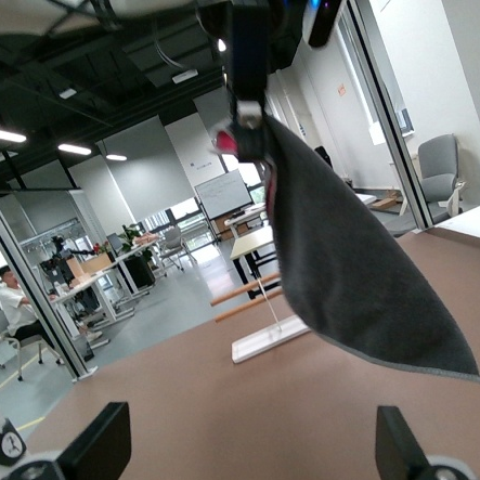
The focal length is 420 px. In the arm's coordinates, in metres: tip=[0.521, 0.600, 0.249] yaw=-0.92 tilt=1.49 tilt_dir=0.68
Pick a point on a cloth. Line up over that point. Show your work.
Cloth: at (358, 270)
Where the gripper would land: below the picture
Error right in the picture ≈ 0.070 m
Error up in the picture ≈ 0.144 m
Picture right, in the arm's axes = (cos(yaw), sin(yaw)) = (cos(-0.92), sin(-0.92)) = (0.606, -0.796)
Picture up, in the arm's axes = (-sin(yaw), cos(yaw)) = (0.796, 0.606)
Move = error right × picture right + error up × picture up = 0.070 × (0.606, -0.796) + 0.144 × (0.796, 0.606) = (0.157, 0.032) m
New position = tip + move = (0.521, 0.600) + (0.157, 0.032) = (0.678, 0.632) m
Length of the move = √(0.157² + 0.032²) = 0.160 m
Already lined up (within 0.02 m)? 0.160 ≥ 0.02, so no
